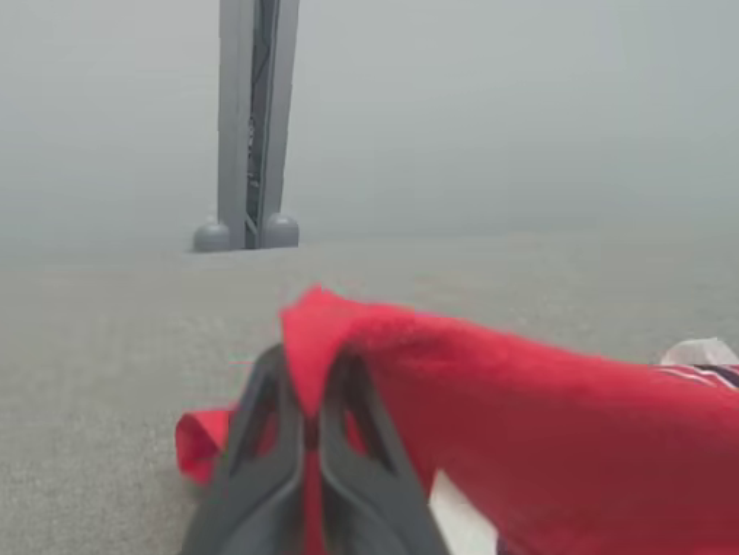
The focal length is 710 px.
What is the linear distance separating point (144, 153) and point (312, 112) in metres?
0.173

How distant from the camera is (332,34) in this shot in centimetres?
70.1

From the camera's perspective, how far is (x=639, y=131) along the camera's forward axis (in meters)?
0.869

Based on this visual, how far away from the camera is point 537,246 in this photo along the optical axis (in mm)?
534

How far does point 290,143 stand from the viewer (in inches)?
29.54

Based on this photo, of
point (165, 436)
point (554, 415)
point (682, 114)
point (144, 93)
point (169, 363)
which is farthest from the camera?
point (682, 114)

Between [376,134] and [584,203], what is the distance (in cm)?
29.5

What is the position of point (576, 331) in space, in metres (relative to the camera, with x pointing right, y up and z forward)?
(0.120, -0.032, 0.425)

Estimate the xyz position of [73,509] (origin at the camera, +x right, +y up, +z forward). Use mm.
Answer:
(-117, -92, 270)

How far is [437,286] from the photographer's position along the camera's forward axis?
45.6 cm

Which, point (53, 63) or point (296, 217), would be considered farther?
point (296, 217)

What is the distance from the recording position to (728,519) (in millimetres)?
204

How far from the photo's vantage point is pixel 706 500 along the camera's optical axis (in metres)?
0.191

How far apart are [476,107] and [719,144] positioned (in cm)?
34.1

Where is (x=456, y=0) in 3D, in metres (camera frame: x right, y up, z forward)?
(0.083, 0.269, 0.716)

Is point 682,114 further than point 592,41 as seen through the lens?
Yes

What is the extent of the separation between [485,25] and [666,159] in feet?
1.038

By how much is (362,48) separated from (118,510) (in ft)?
1.818

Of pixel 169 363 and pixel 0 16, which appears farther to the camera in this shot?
pixel 0 16

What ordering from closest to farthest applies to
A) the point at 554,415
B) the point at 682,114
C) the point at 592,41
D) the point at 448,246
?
the point at 554,415, the point at 448,246, the point at 592,41, the point at 682,114

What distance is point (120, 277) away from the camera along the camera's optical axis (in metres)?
0.430

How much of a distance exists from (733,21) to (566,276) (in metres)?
0.506

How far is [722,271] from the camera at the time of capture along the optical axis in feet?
1.747
